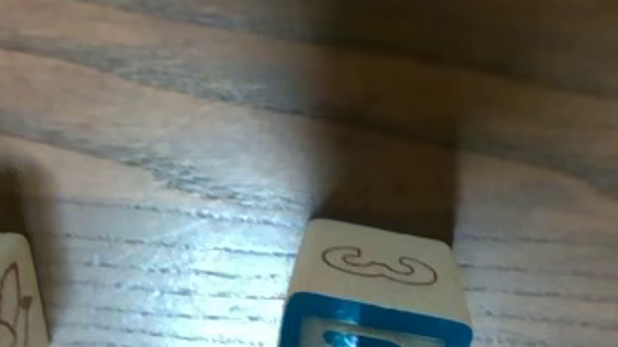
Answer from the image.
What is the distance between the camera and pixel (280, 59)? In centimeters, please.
11.1cm
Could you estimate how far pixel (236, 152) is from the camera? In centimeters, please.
11.7cm
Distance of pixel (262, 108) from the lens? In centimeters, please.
11.4cm
